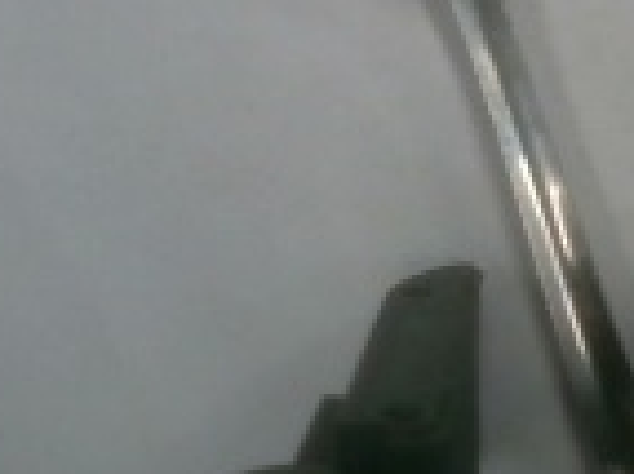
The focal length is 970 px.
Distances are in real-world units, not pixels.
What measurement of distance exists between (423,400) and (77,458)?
6.1 cm

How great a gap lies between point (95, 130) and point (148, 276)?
17 mm

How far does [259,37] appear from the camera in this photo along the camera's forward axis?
0.364ft

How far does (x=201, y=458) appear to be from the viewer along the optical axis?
0.116 metres

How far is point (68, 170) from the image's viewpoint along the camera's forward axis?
11.6 centimetres

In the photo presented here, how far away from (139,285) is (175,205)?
0.033 ft

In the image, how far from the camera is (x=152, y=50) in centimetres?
11.3

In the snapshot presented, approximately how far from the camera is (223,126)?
0.369ft

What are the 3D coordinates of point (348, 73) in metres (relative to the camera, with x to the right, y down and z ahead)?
(0.004, -0.018, 0.109)

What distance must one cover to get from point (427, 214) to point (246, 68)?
0.085ft

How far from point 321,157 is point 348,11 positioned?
0.054 feet

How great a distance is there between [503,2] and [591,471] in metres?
0.054

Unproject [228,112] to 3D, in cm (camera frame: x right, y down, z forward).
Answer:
(-0.9, -1.4, 11.2)

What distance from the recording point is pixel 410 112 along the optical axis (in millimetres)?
108

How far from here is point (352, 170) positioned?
110 mm

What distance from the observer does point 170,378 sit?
11.6 centimetres

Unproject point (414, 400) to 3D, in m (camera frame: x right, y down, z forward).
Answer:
(0.007, 0.012, 0.072)

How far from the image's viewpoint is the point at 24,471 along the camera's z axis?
0.120 m
